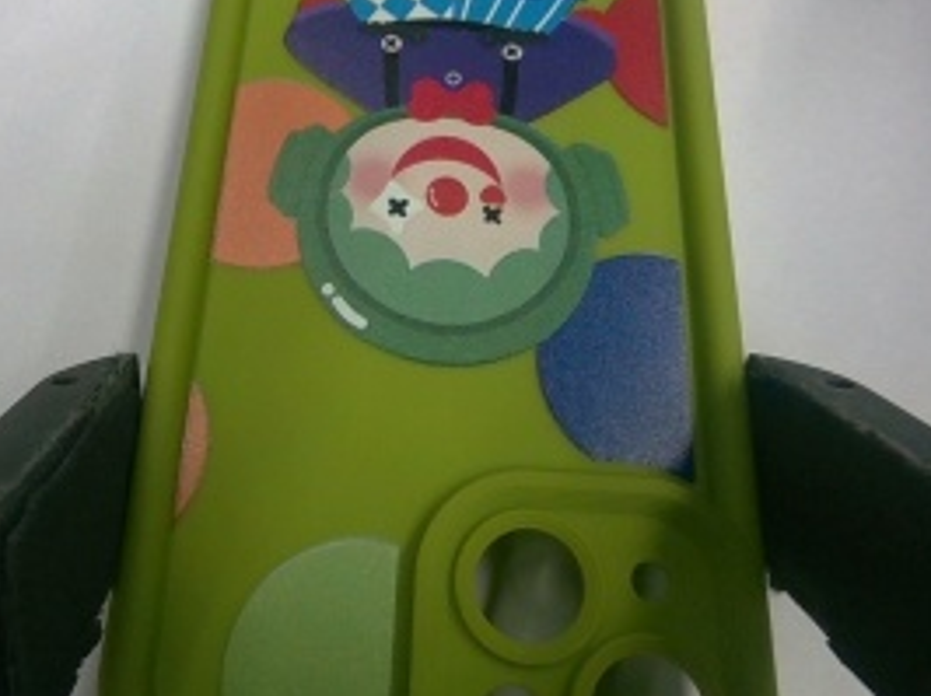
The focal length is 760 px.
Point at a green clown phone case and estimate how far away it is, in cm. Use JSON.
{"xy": [439, 578], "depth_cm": 7.8}
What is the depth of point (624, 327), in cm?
8.9
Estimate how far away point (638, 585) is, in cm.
8.0
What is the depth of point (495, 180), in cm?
9.5
